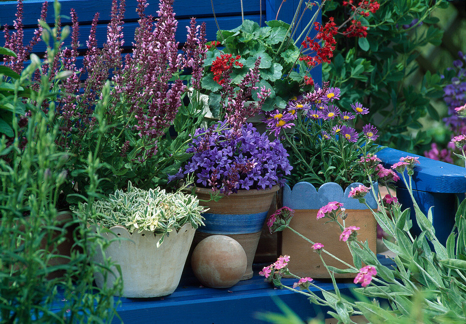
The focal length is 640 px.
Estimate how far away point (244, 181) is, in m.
1.228
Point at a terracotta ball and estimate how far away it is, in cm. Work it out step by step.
Pixel: (219, 261)
Opposite edges: (191, 258), (246, 264)
Size in pixels = sqrt((246 - 191)**2 + (264 - 258)**2) = 55 px
Actual size ~ 10.4 cm
Depth = focal length * actual size / size in pixels = 640 * 10.4 / 55 = 121.0 cm
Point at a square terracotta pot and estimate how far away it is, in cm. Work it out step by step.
Pixel: (323, 230)
Opposite edges: (288, 268), (374, 183)
Size in pixels = sqrt((374 - 288)**2 + (268 - 183)**2) = 121 px
Actual size ~ 24.1 cm
Depth = focal length * actual size / size in pixels = 640 * 24.1 / 121 = 127.5 cm
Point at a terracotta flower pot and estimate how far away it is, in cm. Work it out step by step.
Pixel: (146, 261)
Opposite edges: (95, 273), (187, 254)
Size in pixels = sqrt((187 - 95)**2 + (273 - 254)**2) = 94 px
Actual size ~ 16.9 cm
Depth = focal length * actual size / size in pixels = 640 * 16.9 / 94 = 115.1 cm
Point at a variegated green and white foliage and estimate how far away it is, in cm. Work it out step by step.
Pixel: (148, 210)
Opposite edges: (92, 208), (203, 211)
Size in pixels = sqrt((203 - 92)**2 + (211 - 208)**2) = 111 px
Actual size ~ 19.9 cm
Depth = focal length * actual size / size in pixels = 640 * 19.9 / 111 = 114.7 cm
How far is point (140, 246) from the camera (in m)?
1.122
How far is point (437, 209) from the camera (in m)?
1.277
